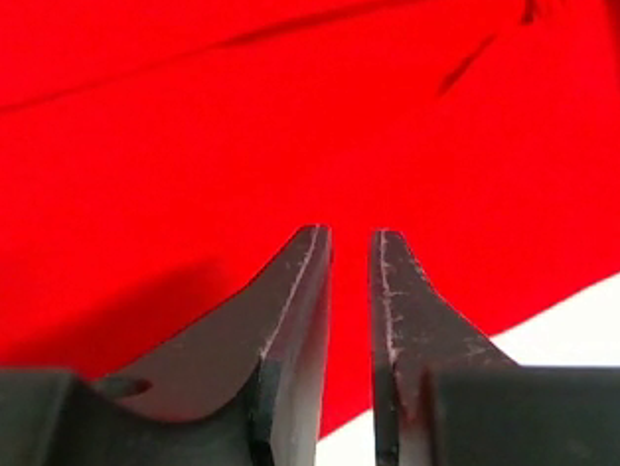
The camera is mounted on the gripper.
Please tell me the depth of the spot at pixel (271, 459) as seen from the camera. Use inches. Roughly is fine. Reply in plain English. The camera is 4 inches from the spot at pixel (271, 459).
distance from the spot at pixel (133, 263) to the spot at pixel (2, 316)? Use inches. Roughly is fine. Reply in plain English. It's about 1 inch.
The spot at pixel (587, 48) or the spot at pixel (2, 316), farther from camera? Reply in plain English. The spot at pixel (587, 48), it's more distant.
Along the viewing direction, how far away is the spot at pixel (4, 202)? Use inches. Roughly is fine. Reply in plain English. Approximately 6 inches.
Find the distance between the spot at pixel (133, 263) and the camera. Use inches. Roughly is fine. Reply in plain English. 7 inches from the camera.
What's the z-distance of the spot at pixel (218, 162) from the camera? Use inches. Roughly is fine. Reply in plain English. About 7 inches.
